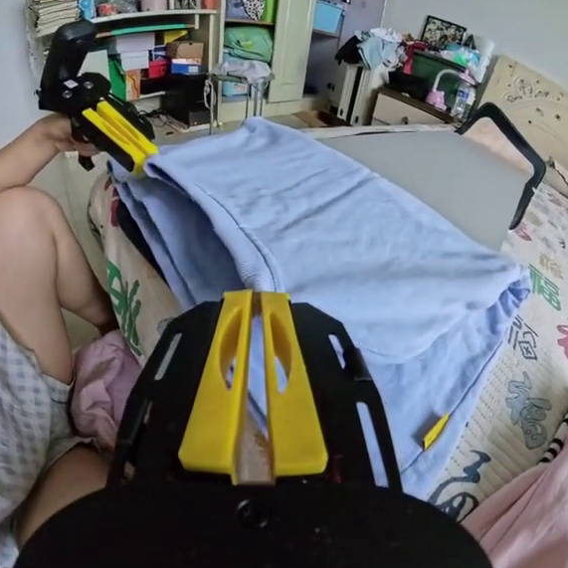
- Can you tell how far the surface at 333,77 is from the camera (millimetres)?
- 2725 mm
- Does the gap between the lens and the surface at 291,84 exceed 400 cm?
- No
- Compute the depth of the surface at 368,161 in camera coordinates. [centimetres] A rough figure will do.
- 64 cm
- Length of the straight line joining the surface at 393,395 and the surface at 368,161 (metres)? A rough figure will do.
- 0.57 m
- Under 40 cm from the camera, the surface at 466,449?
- Yes
